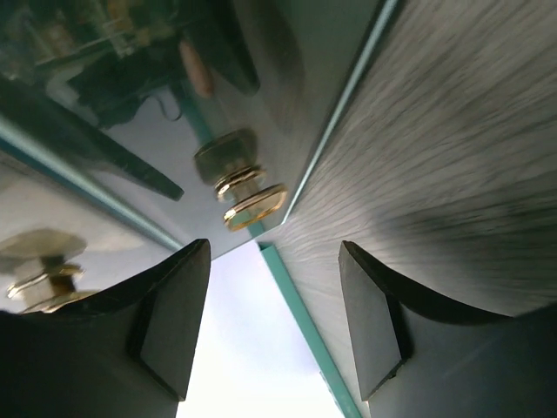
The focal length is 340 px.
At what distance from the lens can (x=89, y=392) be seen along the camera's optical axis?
0.06m

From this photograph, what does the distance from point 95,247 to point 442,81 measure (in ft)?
0.39

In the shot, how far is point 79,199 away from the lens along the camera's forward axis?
0.09 meters

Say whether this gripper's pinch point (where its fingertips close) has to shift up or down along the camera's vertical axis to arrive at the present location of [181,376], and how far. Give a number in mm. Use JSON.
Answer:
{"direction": "down", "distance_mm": 36}

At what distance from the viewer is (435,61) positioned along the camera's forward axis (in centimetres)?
7.8

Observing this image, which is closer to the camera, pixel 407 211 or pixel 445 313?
pixel 445 313

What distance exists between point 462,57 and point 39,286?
13.8cm

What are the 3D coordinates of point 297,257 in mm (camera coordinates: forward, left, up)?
(356, -18, -51)

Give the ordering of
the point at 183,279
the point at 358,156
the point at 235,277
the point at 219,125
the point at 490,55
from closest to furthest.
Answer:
the point at 490,55 → the point at 219,125 → the point at 183,279 → the point at 358,156 → the point at 235,277

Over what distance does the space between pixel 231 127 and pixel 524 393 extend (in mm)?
80

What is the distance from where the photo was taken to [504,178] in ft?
0.25

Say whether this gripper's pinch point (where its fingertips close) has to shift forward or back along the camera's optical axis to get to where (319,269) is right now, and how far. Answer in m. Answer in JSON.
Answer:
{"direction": "forward", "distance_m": 0.137}

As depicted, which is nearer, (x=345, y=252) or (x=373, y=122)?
(x=373, y=122)

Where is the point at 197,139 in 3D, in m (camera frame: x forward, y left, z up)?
(0.089, 0.021, 0.018)

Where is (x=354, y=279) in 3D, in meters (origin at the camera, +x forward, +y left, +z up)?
(0.118, -0.026, -0.025)

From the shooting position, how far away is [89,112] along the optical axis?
0.06 metres

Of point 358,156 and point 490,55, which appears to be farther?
point 358,156

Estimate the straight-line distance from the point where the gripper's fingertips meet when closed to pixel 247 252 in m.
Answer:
0.61

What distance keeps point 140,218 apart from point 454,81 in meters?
0.10

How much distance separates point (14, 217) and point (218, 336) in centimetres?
69.9

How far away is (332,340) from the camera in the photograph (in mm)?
397

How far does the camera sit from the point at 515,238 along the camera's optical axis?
0.262ft

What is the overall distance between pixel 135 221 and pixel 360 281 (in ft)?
0.26

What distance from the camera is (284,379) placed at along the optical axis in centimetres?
73.1

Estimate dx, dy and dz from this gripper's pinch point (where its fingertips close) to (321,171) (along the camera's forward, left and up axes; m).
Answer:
(0.027, -0.024, 0.037)

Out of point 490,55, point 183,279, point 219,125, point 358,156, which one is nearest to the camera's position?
point 490,55

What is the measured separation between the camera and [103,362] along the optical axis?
61 mm
